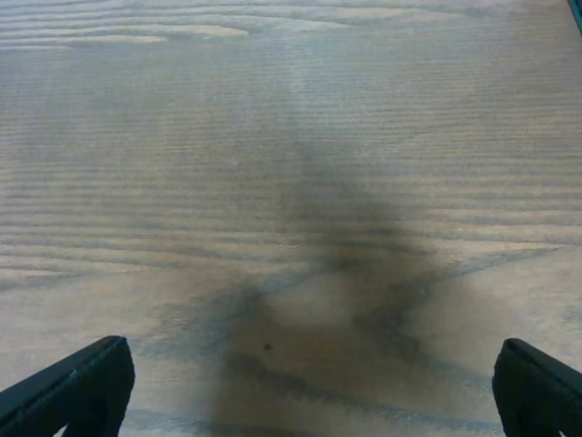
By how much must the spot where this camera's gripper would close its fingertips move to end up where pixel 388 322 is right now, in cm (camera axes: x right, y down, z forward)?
(4.4, 1.7, 9.6)

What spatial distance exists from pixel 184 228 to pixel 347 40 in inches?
6.90

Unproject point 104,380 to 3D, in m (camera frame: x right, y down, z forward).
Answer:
(-0.040, 0.035, 0.086)

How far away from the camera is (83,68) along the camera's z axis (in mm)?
292

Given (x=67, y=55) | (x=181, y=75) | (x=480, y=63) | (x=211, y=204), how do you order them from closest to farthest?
(x=211, y=204) → (x=480, y=63) → (x=181, y=75) → (x=67, y=55)

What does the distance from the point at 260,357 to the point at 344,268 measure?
6.1cm

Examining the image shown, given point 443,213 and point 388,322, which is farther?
point 443,213

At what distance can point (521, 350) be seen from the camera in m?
0.082

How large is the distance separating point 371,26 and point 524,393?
0.888ft

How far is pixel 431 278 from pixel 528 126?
4.65 inches

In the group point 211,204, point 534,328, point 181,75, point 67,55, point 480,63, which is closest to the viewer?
point 534,328

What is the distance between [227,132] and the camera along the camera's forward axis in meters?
0.253

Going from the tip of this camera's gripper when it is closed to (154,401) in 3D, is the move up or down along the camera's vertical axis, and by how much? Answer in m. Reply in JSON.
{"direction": "down", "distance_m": 0.052}

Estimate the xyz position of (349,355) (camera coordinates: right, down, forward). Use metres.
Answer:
(0.028, 0.065, 0.187)

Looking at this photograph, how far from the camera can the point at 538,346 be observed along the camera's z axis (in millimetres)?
178

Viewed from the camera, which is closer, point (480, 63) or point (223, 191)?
point (223, 191)

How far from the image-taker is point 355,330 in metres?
0.191

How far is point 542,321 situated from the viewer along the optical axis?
18.3 centimetres

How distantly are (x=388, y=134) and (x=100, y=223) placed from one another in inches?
7.08

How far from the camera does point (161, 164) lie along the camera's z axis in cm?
24.7

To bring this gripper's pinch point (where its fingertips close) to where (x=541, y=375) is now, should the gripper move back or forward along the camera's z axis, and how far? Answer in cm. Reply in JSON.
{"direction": "back", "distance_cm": 2.2}

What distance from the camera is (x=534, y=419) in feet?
0.255

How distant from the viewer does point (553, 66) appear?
25.1 centimetres

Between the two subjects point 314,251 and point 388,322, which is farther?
point 314,251

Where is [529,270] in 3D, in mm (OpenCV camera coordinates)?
(122, 26, 195)

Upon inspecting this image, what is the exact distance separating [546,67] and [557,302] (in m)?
0.161

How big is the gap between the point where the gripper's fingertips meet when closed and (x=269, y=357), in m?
0.102
